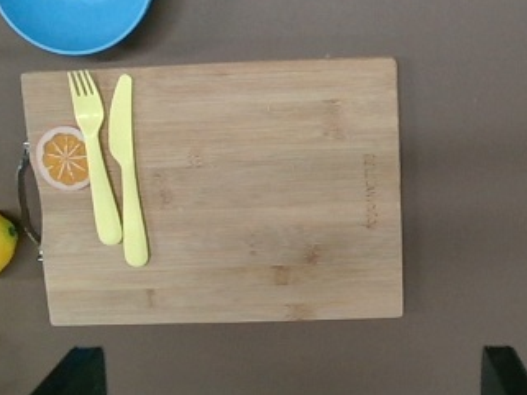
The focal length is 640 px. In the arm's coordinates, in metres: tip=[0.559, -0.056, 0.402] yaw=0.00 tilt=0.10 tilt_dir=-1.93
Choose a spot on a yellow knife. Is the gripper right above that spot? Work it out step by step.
Yellow knife: pixel (120, 128)
Where the gripper would land: (339, 109)
Offset right in the image ≈ -0.191 m
Offset up in the image ≈ -0.014 m
Image right, in the arm's axes = (cos(yaw), sin(yaw)) = (cos(0.00), sin(0.00)) = (1.000, 0.000)
Image up, in the arm's axes = (-sin(yaw), cos(yaw)) = (0.000, 1.000)
Move = offset right × image right + offset up × image up = -0.191 × (1.000, 0.000) + (-0.014) × (0.000, 1.000) = (-0.191, -0.014) m
New position = tip + move = (0.559, -0.056) + (-0.191, -0.014) = (0.368, -0.070) m
Distance to move = √((-0.191)² + (-0.014)²) = 0.192 m
Lined up (within 0.02 m)? 0.192 ≥ 0.02, so no
